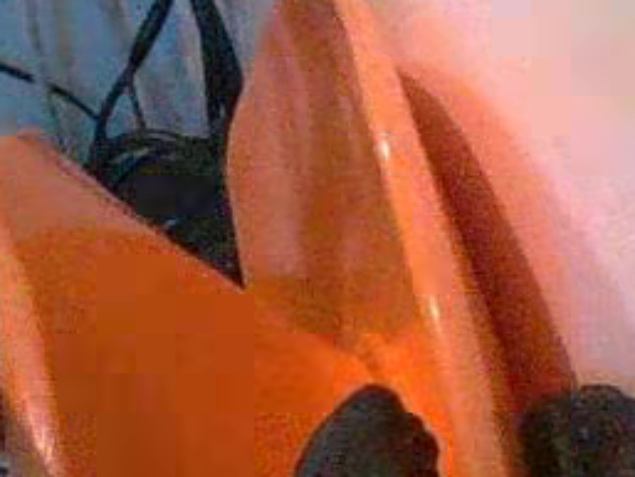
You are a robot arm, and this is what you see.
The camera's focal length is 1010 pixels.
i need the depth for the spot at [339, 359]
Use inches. 7.7
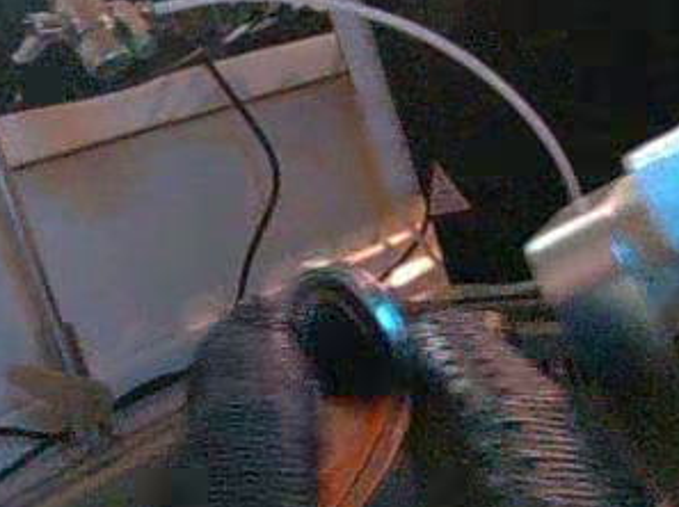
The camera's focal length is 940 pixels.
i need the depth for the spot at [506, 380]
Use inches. 3.5
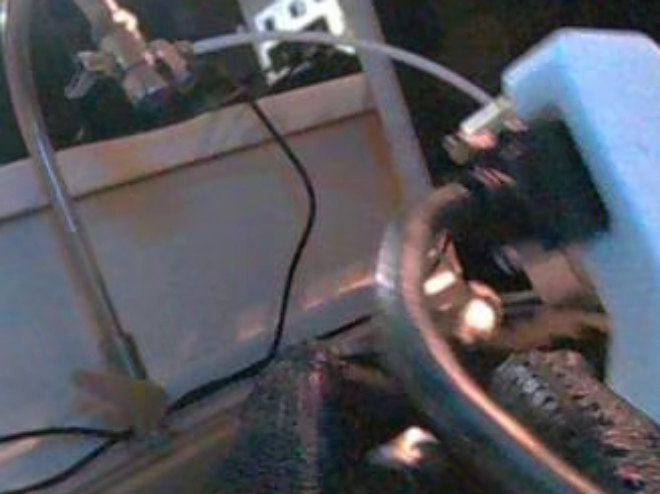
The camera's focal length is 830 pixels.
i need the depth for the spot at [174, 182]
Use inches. 27.9
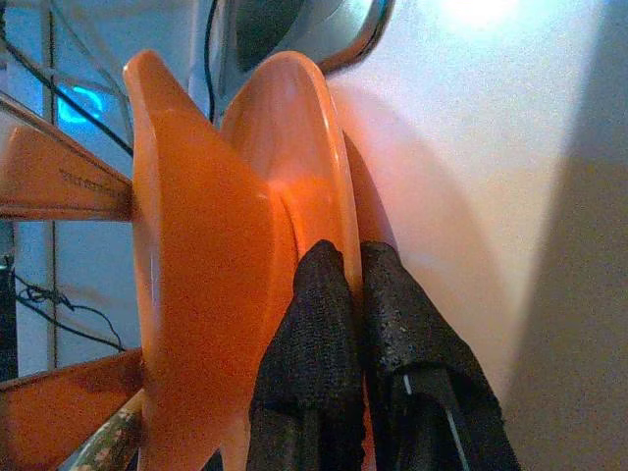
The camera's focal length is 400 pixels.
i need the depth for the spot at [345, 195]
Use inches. 3.8
